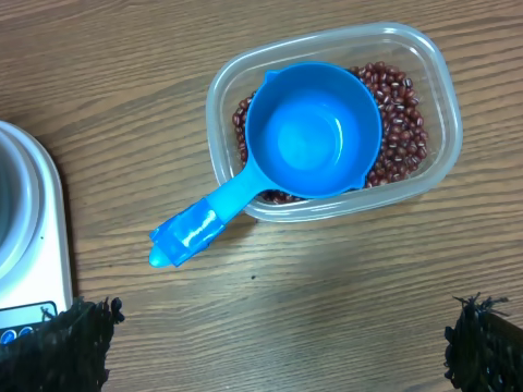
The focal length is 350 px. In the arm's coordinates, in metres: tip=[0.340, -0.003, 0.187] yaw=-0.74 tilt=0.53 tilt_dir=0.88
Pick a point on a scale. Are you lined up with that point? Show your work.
Scale: pixel (33, 218)
Spot straight below the gripper: (293, 261)
Error right in the picture ≈ -0.200 m
Error up in the picture ≈ 0.033 m
Picture right, in the arm's axes = (cos(yaw), sin(yaw)) = (cos(-0.74), sin(-0.74)) = (0.738, -0.674)
Picture up, in the arm's axes = (-sin(yaw), cos(yaw)) = (0.674, 0.738)
Move = error right * picture right + error up * picture up = -0.200 * (0.738, -0.674) + 0.033 * (0.674, 0.738) = (-0.125, 0.159) m
New position = tip + move = (0.340, -0.003) + (-0.125, 0.159) = (0.215, 0.156) m
Length of the move = sqrt((-0.125)^2 + 0.159^2) = 0.202 m
Lined up (within 0.02 m)? 0.202 >= 0.02, so no
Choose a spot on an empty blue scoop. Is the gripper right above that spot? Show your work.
Empty blue scoop: pixel (309, 130)
Spot straight below the gripper: (293, 261)
Error right in the picture ≈ 0.012 m
Error up in the picture ≈ 0.099 m
Picture right, in the arm's axes = (cos(yaw), sin(yaw)) = (cos(-0.74), sin(-0.74)) = (0.738, -0.674)
Picture up, in the arm's axes = (-sin(yaw), cos(yaw)) = (0.674, 0.738)
Move = error right * picture right + error up * picture up = 0.012 * (0.738, -0.674) + 0.099 * (0.674, 0.738) = (0.076, 0.065) m
New position = tip + move = (0.340, -0.003) + (0.076, 0.065) = (0.416, 0.062) m
Length of the move = sqrt(0.076^2 + 0.065^2) = 0.100 m
Lined up (within 0.02 m)? 0.100 >= 0.02, so no
